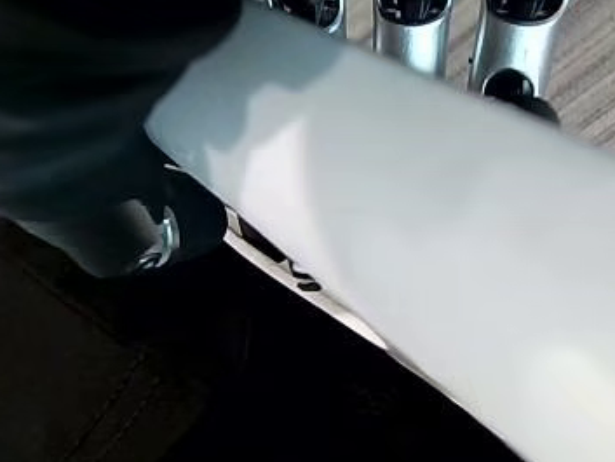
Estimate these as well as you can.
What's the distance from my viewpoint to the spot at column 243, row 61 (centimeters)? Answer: Roughly 8.1 centimeters from the viewpoint.
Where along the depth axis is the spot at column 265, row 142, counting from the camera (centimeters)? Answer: Approximately 7.9 centimeters.
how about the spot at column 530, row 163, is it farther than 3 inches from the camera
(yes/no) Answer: no
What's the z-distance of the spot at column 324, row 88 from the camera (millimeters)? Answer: About 75 millimeters from the camera.
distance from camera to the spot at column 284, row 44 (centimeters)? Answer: It's roughly 8.0 centimeters from the lens.
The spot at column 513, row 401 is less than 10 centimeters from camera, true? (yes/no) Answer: yes
